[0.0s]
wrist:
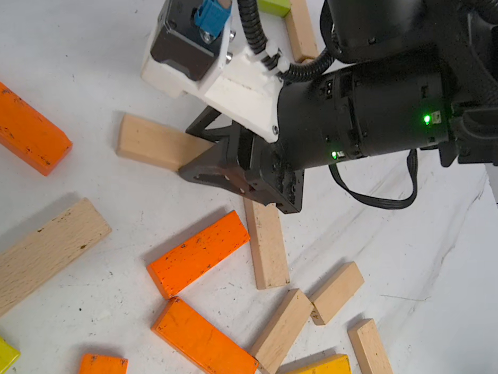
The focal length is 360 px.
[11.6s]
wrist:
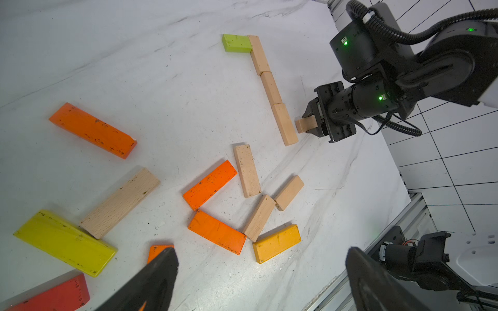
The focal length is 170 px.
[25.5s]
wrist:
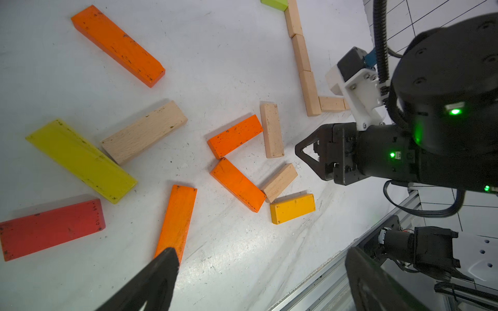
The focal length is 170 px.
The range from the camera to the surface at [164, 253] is eighty-seven millimetres.
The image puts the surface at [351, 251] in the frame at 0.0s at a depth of four hundred three millimetres.
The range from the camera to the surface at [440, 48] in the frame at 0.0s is one hundred eighty-two millimetres.
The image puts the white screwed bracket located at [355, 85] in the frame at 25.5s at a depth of two hundred eleven millimetres.
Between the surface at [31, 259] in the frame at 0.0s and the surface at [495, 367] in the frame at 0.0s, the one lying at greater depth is the surface at [495, 367] in the frame at 0.0s.
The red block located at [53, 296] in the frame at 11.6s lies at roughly one hundred eighty-three millimetres from the camera.
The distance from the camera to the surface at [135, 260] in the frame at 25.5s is one hundred ninety-two millimetres.
